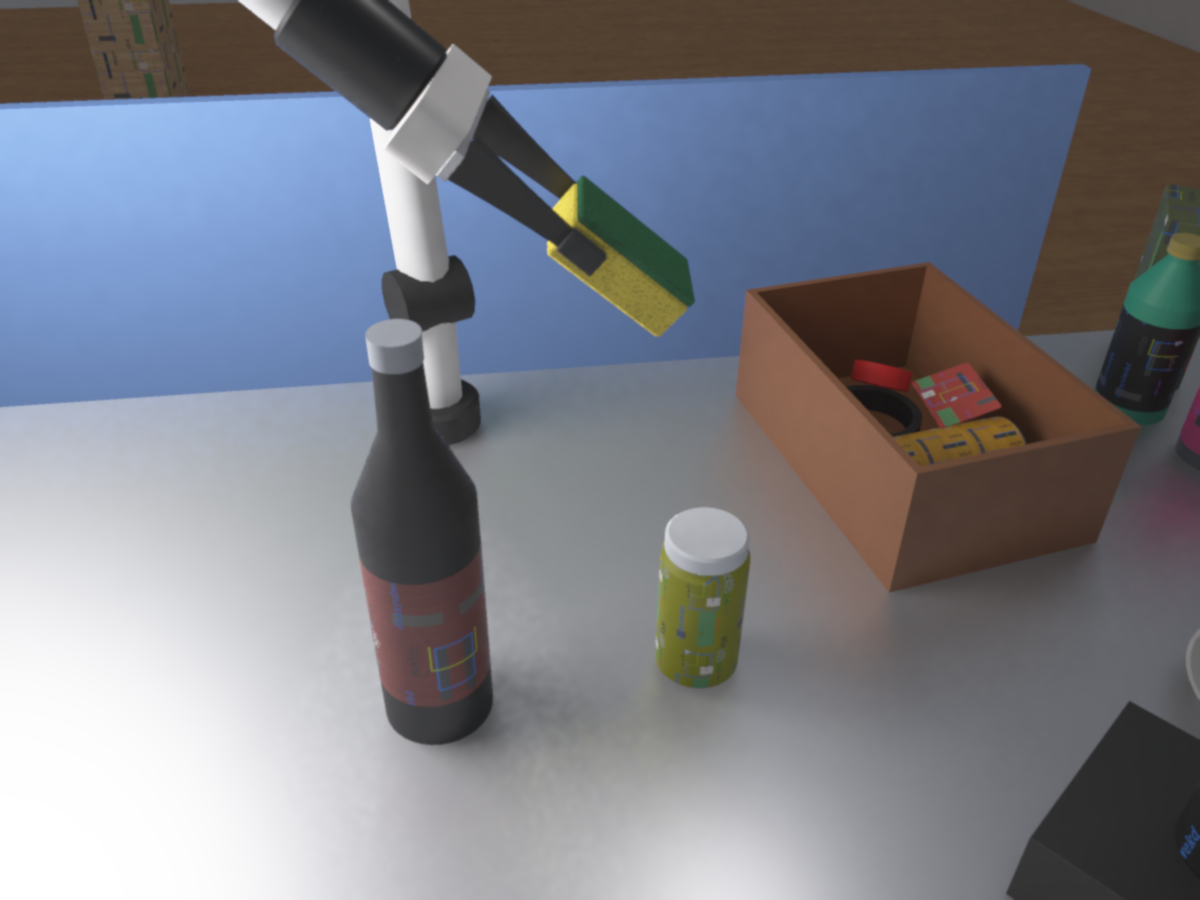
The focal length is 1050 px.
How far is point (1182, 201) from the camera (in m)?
1.032
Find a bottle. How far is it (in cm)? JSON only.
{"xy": [1154, 334], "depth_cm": 97.4}
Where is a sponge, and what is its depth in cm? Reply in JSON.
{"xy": [630, 260], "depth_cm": 61.6}
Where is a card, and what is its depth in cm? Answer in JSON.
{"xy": [955, 395], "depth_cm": 93.7}
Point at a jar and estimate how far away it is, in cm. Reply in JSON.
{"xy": [701, 597], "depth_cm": 69.5}
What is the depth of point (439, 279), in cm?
91.0
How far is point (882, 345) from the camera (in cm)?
108.0
